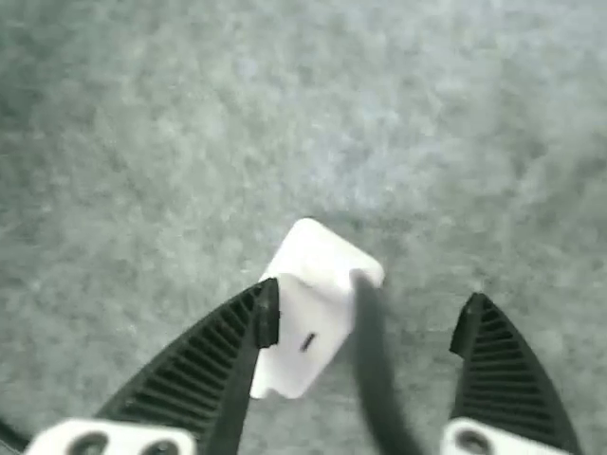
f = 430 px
Pixel (259,70) appears at a camera distance of 139 millimeters.
In camera coordinates, pixel (549,296) has a depth of 144 millimeters.
Pixel (259,70) lies at a distance from pixel (456,137) of about 67 millimeters.
Pixel (331,173) appears at a camera distance of 141 millimeters.
Measured point to point, pixel (331,173) and pixel (23,256) are 107 millimeters apart.
The distance of pixel (168,174) from pixel (558,176) is about 128 millimeters.
